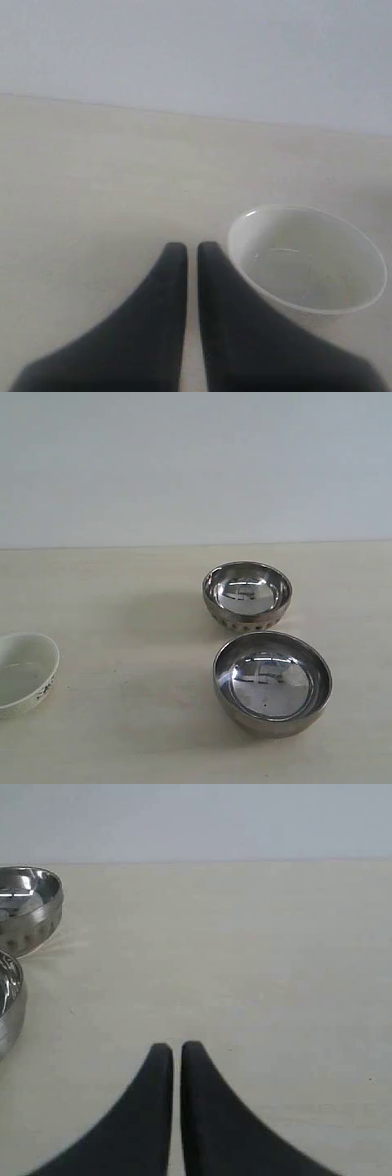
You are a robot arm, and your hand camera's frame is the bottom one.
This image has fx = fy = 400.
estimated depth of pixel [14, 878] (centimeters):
46.9
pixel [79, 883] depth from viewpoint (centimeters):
60.2
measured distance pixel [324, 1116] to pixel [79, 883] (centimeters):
47.3
